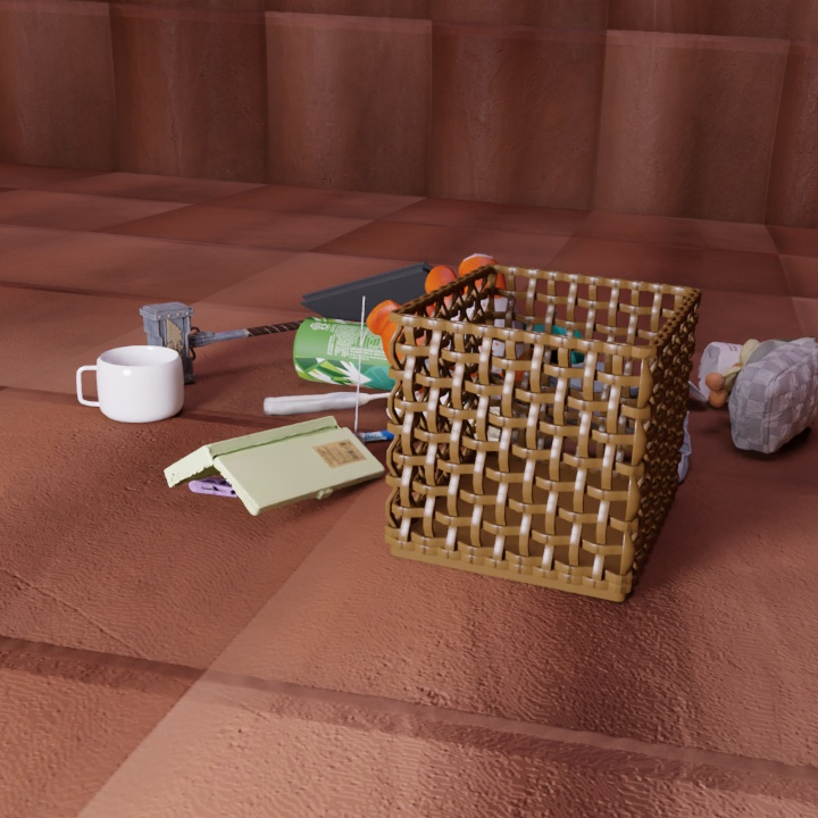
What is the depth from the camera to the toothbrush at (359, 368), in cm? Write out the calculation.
Edges: (363, 295), (356, 436)
Physical span across the line of sight ≈ 14.5 cm
Span in the image = √((363 − 356)² + (436 − 295)²) = 141 px
Focal length ≈ 1040 px
Distance = focal length × physical span / span in the image = 1040 × 14.5 / 141 = 107.0 cm
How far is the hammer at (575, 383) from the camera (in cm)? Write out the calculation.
Edges: (489, 430), (686, 475)
Physical span across the line of sight ≈ 22.0 cm
Span in the image = √((686 − 489)² + (475 − 430)²) = 202 px
Distance = focal length × physical span / span in the image = 1040 × 22.0 / 202 = 113.3 cm
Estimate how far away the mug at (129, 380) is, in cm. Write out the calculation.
Edges: (76, 384), (183, 384)
Physical span across the line of sight ≈ 12.4 cm
Span in the image = 183 − 76 = 107 px
Distance = focal length × physical span / span in the image = 1040 × 12.4 / 107 = 120.5 cm
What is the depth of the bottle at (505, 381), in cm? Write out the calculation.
Edges: (462, 382), (557, 388)
Physical span across the line of sight ≈ 12.0 cm
Span in the image = √((557 − 462)² + (388 − 382)²) = 95 px
Distance = focal length × physical span / span in the image = 1040 × 12.0 / 95 = 131.4 cm
